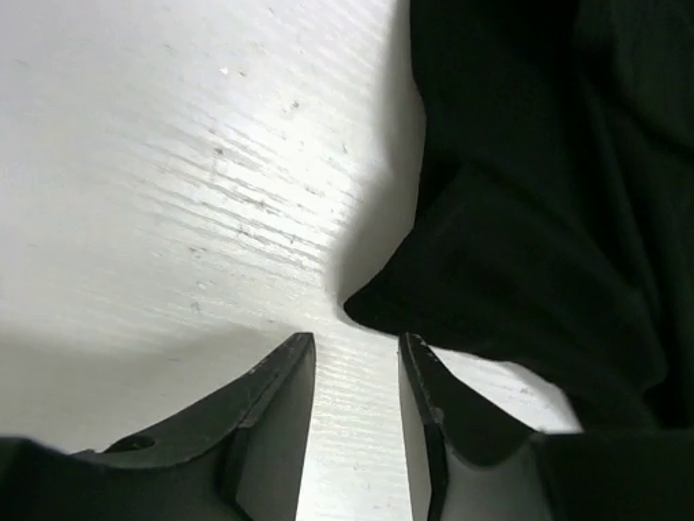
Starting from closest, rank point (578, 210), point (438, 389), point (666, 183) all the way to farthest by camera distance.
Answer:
point (438, 389) → point (578, 210) → point (666, 183)

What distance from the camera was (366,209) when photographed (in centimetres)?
18.2

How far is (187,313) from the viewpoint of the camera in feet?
0.509

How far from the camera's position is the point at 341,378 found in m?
0.180

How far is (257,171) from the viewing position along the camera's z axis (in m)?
0.163

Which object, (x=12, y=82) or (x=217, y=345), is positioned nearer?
(x=12, y=82)

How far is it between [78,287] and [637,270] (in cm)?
22.0

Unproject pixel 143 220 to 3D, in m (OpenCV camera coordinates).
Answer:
(-0.056, -0.011, 0.149)

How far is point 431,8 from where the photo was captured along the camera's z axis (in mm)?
186

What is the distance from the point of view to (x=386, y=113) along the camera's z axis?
0.183 meters

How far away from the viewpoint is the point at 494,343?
0.668ft

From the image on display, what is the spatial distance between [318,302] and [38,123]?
0.298 feet

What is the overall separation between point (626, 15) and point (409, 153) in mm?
103

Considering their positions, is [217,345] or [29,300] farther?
[217,345]

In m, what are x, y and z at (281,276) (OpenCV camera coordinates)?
(-0.020, 0.005, 0.168)

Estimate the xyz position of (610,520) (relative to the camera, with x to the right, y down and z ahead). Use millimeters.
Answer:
(15, 15, 29)

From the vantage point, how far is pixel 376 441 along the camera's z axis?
0.618ft

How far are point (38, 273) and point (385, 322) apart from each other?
0.343 feet

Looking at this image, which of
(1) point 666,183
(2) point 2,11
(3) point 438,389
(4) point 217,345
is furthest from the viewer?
(1) point 666,183

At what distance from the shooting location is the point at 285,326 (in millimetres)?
170

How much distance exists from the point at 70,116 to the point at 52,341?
0.190ft

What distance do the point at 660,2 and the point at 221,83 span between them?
0.638 feet

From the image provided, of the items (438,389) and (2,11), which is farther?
(2,11)
